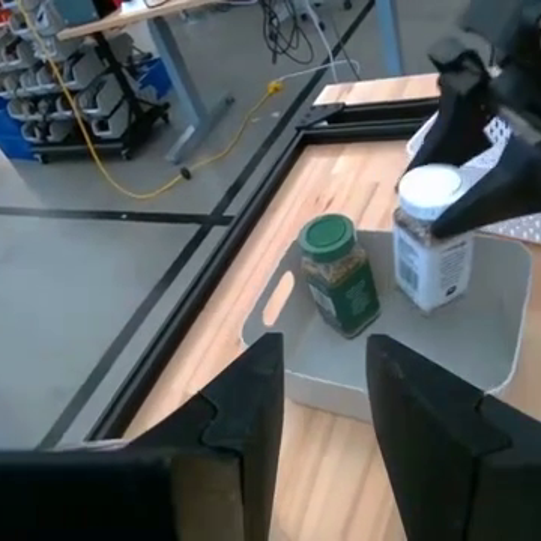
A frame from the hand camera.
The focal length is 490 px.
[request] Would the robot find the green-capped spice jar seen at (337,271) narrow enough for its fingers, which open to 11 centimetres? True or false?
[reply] true
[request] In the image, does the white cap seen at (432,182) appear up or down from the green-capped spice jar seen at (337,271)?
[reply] up
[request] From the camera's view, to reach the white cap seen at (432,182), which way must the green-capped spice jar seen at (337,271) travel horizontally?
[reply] right
